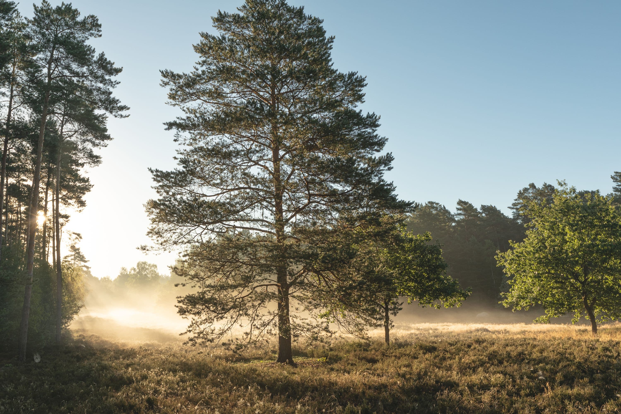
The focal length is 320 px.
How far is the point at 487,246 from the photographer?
5250 cm

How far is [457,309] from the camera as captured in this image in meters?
51.8

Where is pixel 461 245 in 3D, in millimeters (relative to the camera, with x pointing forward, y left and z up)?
(53625, -25172, -6426)

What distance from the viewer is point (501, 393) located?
7.89 meters

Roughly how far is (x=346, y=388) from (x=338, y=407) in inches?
62.3

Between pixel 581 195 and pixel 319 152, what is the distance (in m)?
62.1

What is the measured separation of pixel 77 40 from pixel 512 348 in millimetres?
27347

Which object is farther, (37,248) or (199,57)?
(37,248)

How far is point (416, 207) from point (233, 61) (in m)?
9.78

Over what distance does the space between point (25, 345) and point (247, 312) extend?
13.5 metres

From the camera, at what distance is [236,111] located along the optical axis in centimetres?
1266

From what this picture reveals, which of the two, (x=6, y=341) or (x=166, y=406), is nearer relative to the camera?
(x=166, y=406)

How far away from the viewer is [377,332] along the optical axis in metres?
29.5

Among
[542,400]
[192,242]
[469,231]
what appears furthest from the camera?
[469,231]

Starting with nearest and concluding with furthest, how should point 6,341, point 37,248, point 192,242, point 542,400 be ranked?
1. point 542,400
2. point 192,242
3. point 6,341
4. point 37,248

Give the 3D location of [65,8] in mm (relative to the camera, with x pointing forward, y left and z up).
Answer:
(18203, 13832, 11223)

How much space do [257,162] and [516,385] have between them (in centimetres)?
1134

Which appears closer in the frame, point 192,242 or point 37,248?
point 192,242

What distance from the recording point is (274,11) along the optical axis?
529 inches

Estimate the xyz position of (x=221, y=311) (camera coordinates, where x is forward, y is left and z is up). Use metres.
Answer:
(11.59, 3.20, -3.77)

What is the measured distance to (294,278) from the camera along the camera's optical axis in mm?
12242

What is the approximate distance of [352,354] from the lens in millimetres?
14609

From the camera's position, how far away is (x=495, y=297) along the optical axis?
172 ft
